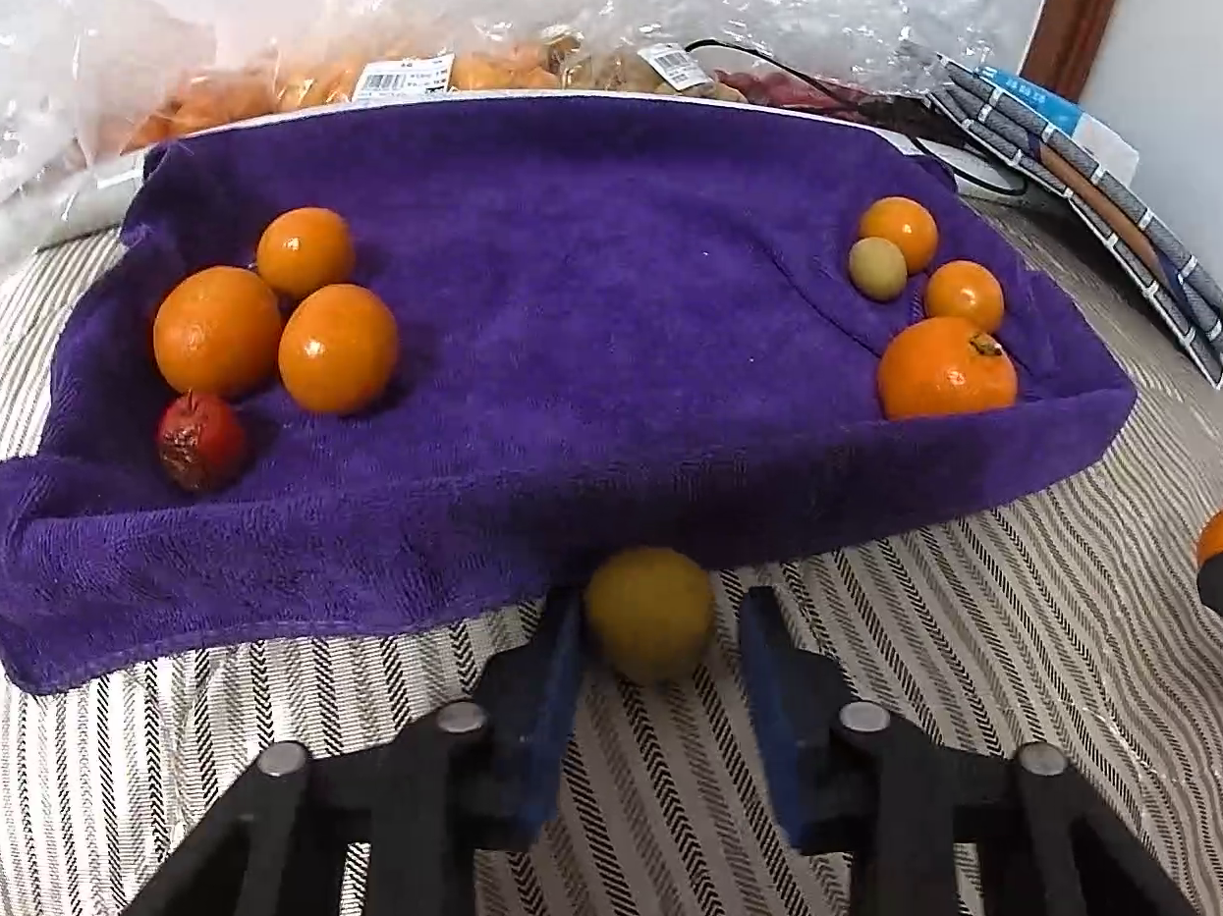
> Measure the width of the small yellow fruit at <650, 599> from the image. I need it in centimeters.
Approximately 2.4 cm.
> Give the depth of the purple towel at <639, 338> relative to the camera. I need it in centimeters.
The purple towel at <639, 338> sits about 18.3 cm away.
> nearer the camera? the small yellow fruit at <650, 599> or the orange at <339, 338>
Looks like the small yellow fruit.
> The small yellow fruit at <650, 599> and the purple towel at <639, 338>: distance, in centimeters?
Roughly 9.7 cm.
